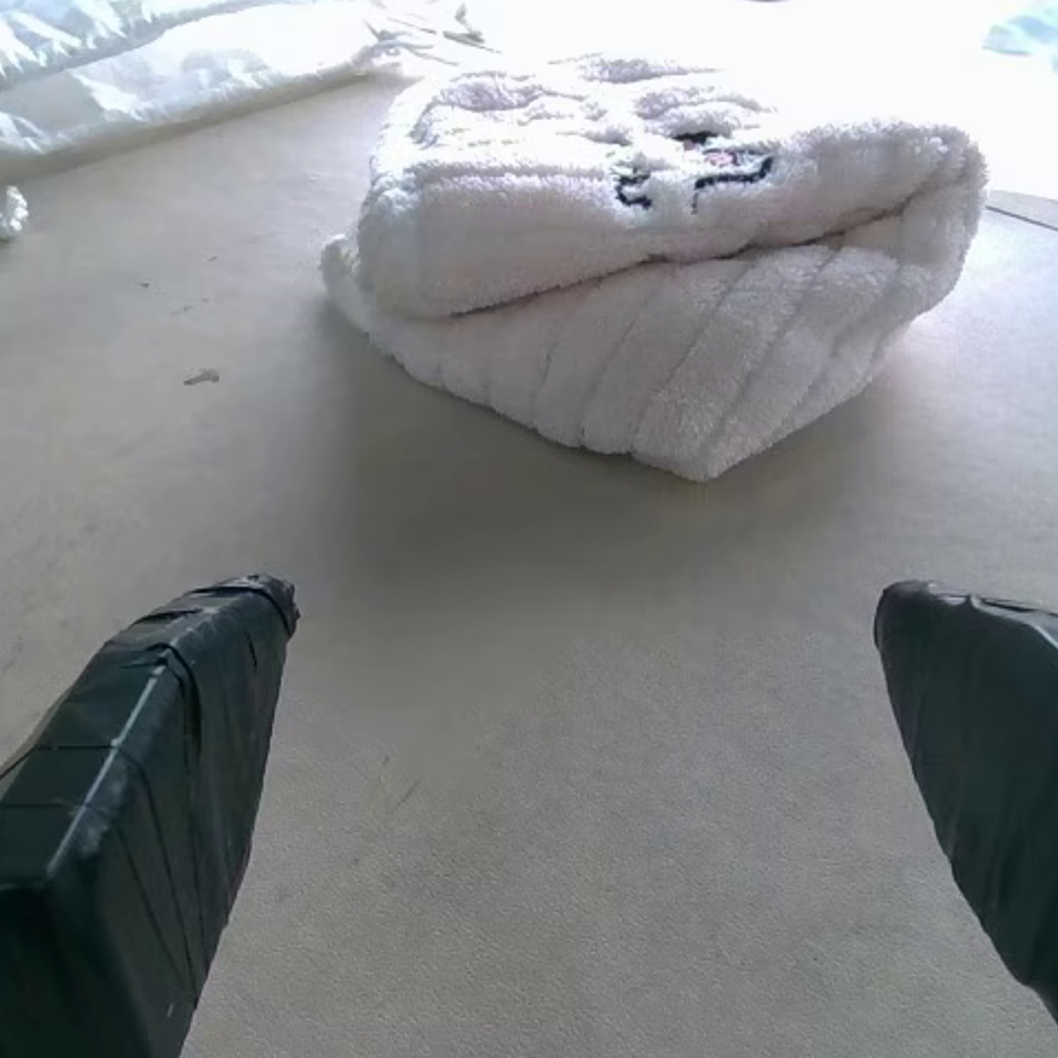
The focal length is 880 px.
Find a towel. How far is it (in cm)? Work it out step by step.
Pixel: (627, 255)
Edge pixels: (368, 195), (907, 322)
Size in pixels = √((907 − 368)² + (322 − 195)²) = 554 px
Real size ≈ 12.1 cm
Distance from the camera = focal length × real size / size in pixels = 880 × 12.1 / 554 = 19.2 cm
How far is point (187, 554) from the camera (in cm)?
17.4
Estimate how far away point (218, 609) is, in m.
0.085
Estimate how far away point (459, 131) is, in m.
0.200
